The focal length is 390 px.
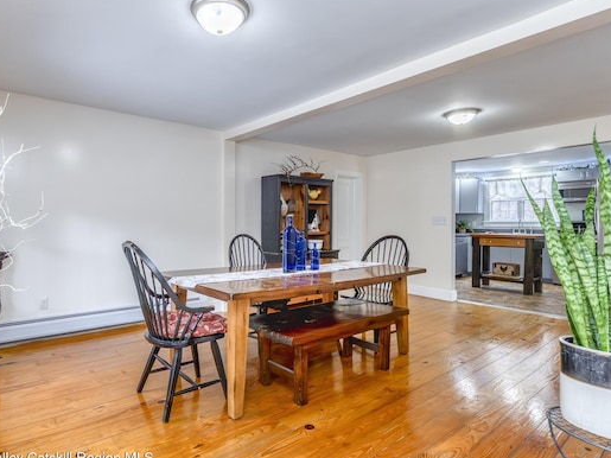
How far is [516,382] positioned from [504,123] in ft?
9.39

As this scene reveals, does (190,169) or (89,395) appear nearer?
(89,395)

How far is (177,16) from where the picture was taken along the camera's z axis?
2.07m

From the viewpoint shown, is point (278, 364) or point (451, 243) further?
point (451, 243)

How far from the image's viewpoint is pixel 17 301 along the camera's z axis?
3.39m

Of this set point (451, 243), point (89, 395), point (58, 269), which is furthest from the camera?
point (451, 243)

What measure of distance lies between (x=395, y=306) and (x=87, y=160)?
3138 millimetres

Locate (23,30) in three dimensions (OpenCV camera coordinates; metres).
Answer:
(-1.62, -1.14, 2.25)

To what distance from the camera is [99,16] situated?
6.83 feet

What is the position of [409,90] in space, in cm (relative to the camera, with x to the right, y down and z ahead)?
(87, -115, 322)

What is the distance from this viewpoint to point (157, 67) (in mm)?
2730

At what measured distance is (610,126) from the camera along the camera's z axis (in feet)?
12.8

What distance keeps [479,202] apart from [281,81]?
646 centimetres

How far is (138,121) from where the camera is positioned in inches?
158

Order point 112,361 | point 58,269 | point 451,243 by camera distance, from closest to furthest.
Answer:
point 112,361
point 58,269
point 451,243

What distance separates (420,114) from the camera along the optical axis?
3906 mm

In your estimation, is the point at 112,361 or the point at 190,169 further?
the point at 190,169

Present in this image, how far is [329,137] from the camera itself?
4989 mm

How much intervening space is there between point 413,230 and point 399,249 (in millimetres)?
410

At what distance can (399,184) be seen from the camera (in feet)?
19.5

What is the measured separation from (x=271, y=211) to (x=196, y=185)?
968 mm

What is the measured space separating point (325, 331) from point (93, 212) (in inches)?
106

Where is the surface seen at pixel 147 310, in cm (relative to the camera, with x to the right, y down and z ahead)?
(-87, 45, 217)
